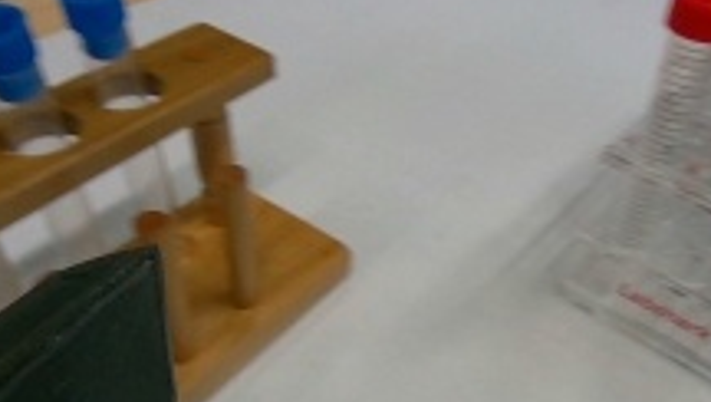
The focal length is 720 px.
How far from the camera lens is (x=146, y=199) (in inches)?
10.04

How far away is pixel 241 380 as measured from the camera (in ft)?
0.820

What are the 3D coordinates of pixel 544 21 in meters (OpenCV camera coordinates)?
(0.124, -0.117, 0.462)

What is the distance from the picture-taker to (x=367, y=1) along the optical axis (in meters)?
0.474

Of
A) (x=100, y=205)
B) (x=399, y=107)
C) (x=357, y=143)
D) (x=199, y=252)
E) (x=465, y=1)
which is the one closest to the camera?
(x=199, y=252)

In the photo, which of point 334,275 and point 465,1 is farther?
point 465,1

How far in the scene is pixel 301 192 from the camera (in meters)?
0.328

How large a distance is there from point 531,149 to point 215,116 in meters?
0.169

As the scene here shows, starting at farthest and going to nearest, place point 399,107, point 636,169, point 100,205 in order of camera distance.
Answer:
point 399,107 > point 100,205 > point 636,169

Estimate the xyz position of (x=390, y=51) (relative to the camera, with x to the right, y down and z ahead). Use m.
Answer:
(0.022, -0.087, 0.426)

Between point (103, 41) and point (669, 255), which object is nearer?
point (103, 41)

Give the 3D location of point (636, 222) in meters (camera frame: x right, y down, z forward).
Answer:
(0.098, 0.007, 0.239)

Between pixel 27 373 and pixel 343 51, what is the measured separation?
37.3 cm

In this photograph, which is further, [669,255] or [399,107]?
[399,107]

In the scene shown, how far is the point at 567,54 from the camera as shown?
0.431 metres

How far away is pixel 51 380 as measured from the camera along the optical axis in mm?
69

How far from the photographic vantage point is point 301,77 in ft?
1.318

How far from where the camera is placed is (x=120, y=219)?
0.312 metres

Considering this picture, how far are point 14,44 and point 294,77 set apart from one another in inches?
8.93

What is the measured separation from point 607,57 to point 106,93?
31.3 cm

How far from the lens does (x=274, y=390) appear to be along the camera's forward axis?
247 mm

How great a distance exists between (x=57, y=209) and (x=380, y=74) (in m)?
0.221

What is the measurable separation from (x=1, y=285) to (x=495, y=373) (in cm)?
15.9
